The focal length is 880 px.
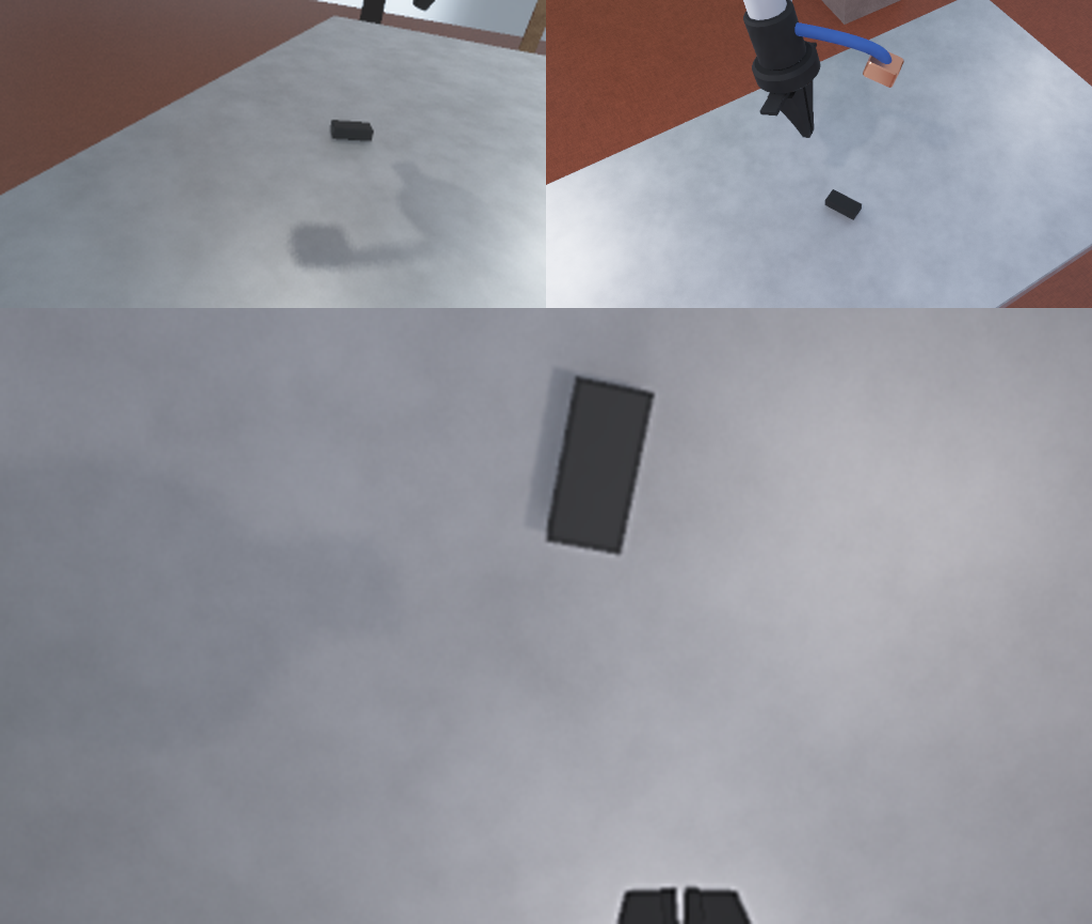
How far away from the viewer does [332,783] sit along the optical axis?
0.30 m

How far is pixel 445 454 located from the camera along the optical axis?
0.881ft

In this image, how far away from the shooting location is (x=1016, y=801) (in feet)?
0.99

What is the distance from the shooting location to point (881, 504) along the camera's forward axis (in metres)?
0.27

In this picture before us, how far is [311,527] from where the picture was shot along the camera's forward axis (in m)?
0.28

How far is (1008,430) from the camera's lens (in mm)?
267

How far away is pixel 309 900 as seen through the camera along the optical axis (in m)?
0.31
